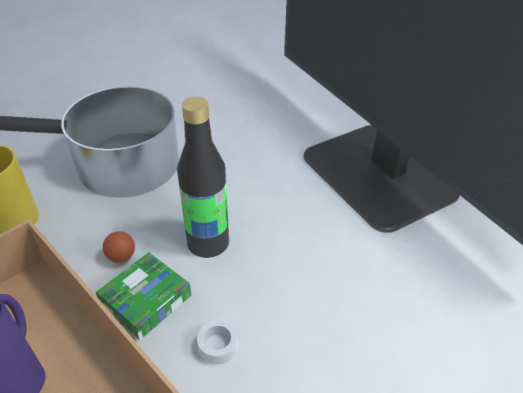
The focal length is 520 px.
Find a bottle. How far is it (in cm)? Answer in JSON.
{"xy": [202, 183], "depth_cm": 62.1}
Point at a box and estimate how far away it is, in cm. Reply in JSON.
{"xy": [144, 295], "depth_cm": 63.6}
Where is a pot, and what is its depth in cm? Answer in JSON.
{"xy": [115, 129], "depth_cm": 90.2}
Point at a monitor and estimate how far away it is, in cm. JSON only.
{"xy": [418, 104], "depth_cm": 69.9}
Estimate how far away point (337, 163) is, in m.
0.850
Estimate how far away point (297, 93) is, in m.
1.020
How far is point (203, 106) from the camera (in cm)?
57.4
